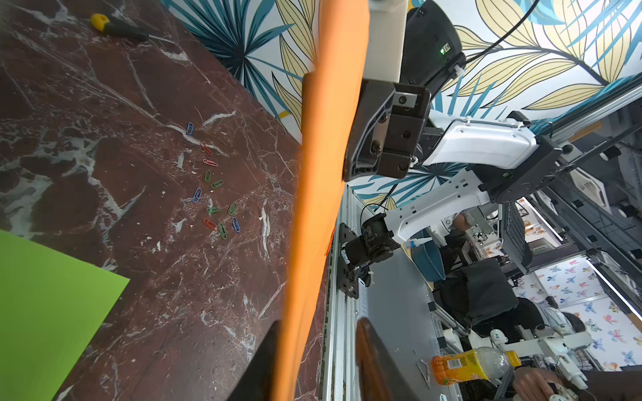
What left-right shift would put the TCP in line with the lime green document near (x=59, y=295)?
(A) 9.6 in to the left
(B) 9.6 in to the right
A
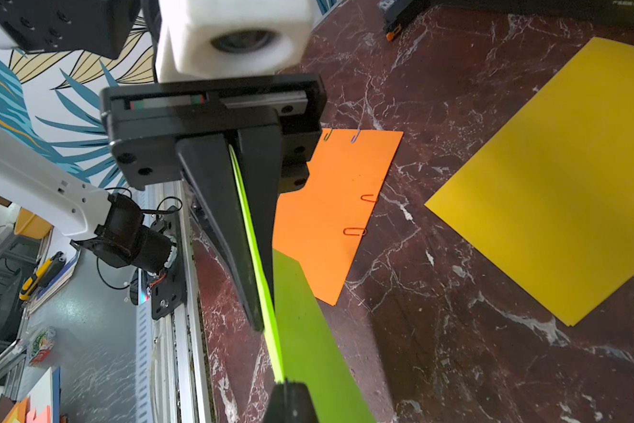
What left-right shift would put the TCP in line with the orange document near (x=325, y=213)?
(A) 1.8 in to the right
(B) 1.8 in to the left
A
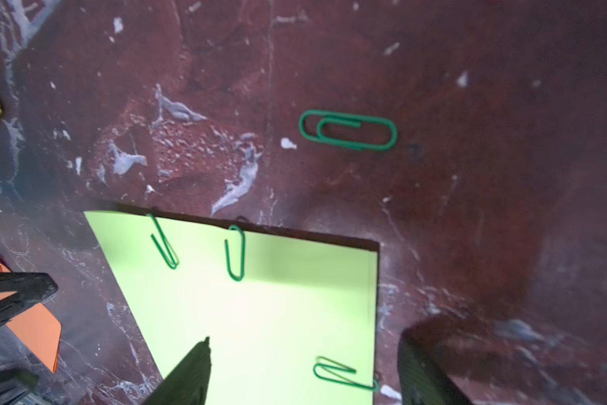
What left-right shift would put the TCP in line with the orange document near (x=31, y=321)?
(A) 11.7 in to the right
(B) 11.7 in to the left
B
